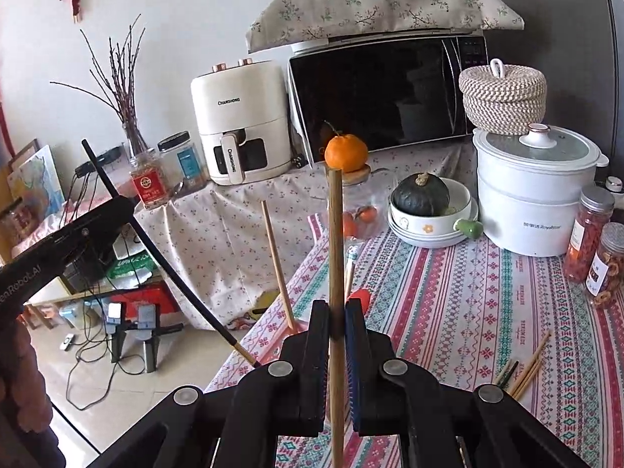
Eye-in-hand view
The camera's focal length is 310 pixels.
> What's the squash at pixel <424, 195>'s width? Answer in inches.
4
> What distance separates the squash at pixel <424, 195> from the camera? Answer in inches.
20
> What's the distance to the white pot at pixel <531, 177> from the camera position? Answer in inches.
15
